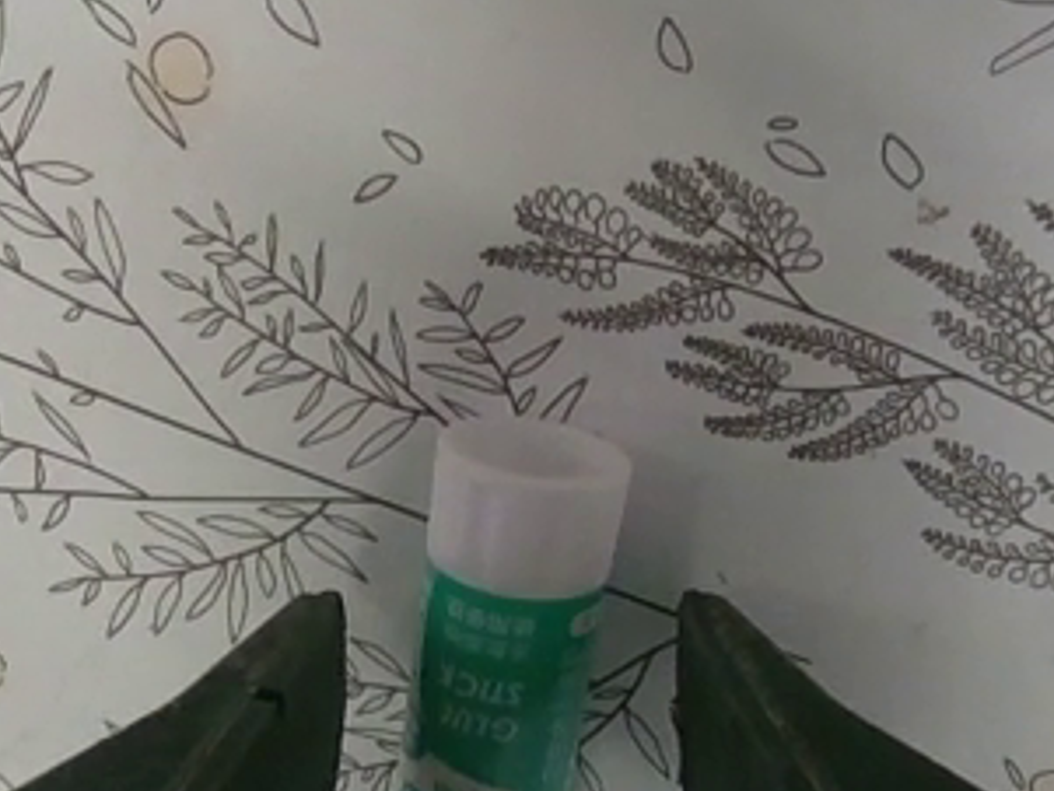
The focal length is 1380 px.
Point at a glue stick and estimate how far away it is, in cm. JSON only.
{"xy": [530, 498], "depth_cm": 13.4}
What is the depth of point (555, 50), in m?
0.138
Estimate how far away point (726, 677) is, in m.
0.119
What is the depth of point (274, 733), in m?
0.107
